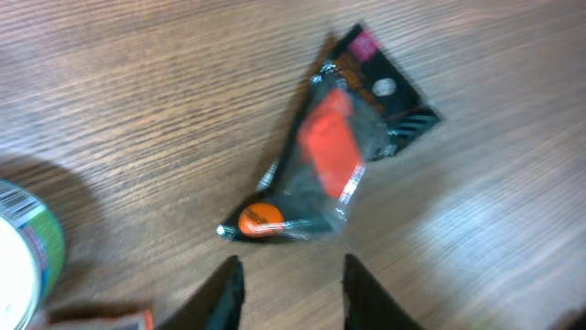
[request] How far does the camera sit from the spot at pixel (68, 145)? (Unit: centimetres) Just the number.
[reply] 13.6
[request] Which is closest to the camera between the spot at pixel (396, 85) and the spot at pixel (118, 31)?
[reply] spot at pixel (118, 31)
[request] Can you tell if the spot at pixel (111, 175) is more than 6.7 centimeters away from the camera?
[reply] Yes
